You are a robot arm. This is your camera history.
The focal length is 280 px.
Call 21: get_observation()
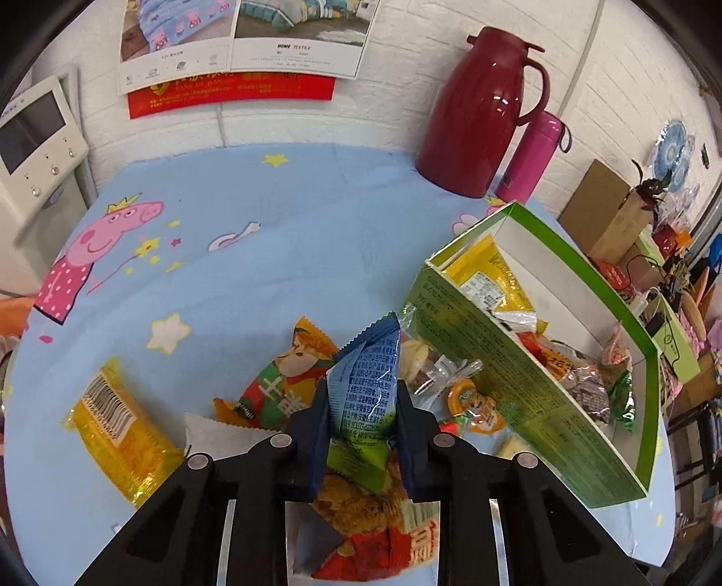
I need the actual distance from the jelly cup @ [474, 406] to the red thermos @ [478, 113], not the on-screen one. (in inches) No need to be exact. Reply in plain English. ~15 inches
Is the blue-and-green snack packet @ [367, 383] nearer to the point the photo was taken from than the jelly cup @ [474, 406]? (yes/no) yes
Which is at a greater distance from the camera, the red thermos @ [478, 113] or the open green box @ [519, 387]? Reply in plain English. That's the red thermos.
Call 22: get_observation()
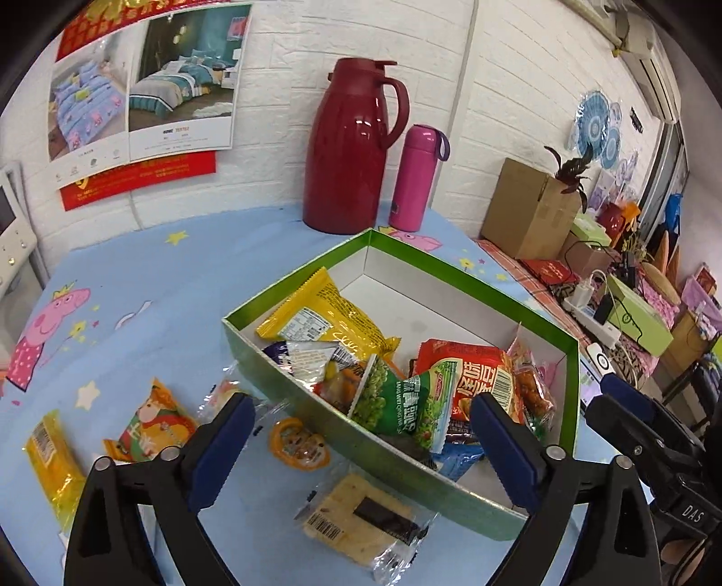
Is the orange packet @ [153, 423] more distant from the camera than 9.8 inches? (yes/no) no
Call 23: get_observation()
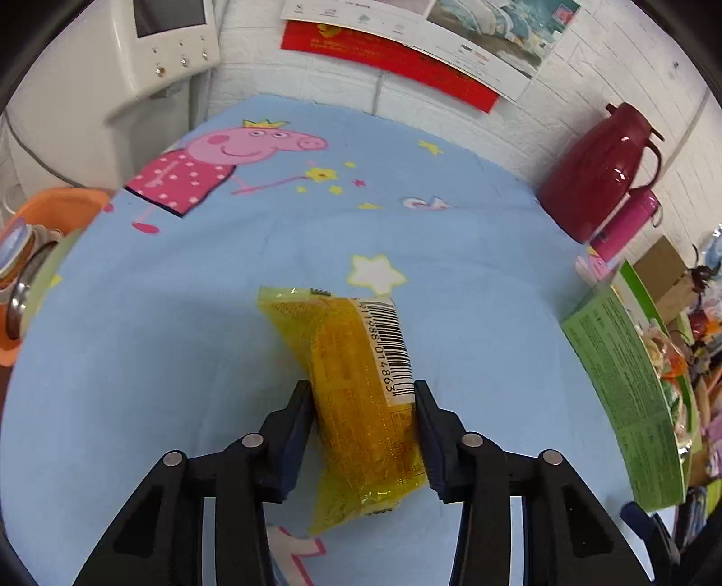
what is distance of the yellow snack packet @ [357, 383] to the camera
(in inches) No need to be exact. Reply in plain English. Roughly 4 inches from the viewpoint.
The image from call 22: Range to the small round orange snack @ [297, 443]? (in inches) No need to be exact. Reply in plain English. Maybe 7 inches.
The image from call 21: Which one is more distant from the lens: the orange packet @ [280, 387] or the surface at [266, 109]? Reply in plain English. The surface at [266, 109] is further.
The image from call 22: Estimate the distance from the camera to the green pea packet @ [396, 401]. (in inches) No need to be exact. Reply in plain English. Roughly 6 inches from the viewpoint.
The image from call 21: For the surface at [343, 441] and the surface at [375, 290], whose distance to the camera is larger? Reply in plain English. the surface at [375, 290]
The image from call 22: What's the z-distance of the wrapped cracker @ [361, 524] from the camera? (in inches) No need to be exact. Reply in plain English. 6 inches, roughly.
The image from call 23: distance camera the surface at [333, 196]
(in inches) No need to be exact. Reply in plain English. That's 9 inches.
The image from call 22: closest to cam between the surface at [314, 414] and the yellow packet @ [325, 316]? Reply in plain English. The surface at [314, 414] is the nearer one.
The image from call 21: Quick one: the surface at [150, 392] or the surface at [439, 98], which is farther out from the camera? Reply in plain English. The more distant is the surface at [439, 98].
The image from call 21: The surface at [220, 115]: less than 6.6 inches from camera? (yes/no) no
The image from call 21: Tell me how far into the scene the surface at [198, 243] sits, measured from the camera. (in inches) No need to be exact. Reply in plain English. That's 9 inches.
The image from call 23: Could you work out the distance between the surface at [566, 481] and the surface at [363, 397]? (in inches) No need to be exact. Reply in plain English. Close to 3 inches.
